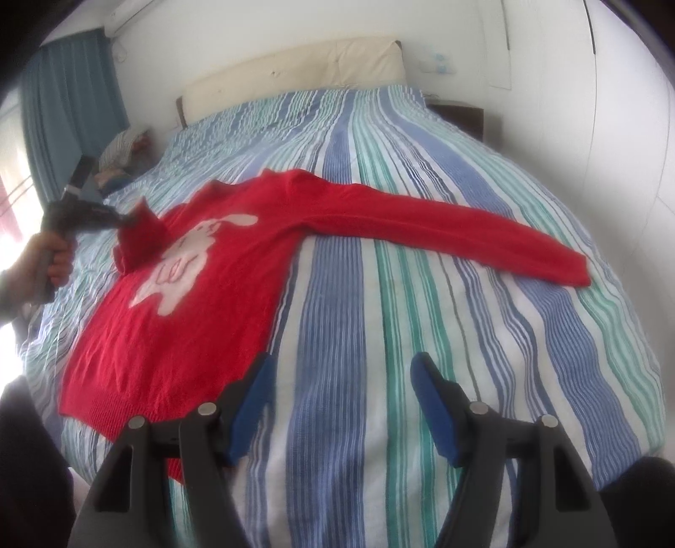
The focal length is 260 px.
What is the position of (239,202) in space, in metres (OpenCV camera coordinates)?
(-0.176, -0.151, 0.409)

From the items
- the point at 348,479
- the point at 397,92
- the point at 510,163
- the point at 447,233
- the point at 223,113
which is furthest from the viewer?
the point at 223,113

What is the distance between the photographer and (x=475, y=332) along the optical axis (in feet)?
0.588

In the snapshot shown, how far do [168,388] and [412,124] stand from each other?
0.821 metres

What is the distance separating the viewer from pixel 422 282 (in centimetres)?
22.1

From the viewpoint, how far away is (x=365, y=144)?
517 mm

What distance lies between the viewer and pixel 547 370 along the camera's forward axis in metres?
0.138

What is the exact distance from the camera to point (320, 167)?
1.481 ft

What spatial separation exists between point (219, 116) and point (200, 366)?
5.843 ft

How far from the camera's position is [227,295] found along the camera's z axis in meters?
0.243

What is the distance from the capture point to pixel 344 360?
7.22 inches

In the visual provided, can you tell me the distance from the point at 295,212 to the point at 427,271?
0.199 meters

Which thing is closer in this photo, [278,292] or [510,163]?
[278,292]

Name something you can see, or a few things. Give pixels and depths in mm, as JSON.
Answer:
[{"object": "bed", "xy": [422, 337], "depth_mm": 186}, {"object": "cream headboard", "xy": [295, 72], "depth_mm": 1187}, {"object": "small red sweater", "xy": [203, 304], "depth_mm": 240}]

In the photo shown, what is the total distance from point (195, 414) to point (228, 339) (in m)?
0.144

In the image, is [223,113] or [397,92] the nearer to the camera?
[397,92]

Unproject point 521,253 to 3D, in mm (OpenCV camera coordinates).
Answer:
(187, -36, 219)

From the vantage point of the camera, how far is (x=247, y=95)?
1282 mm
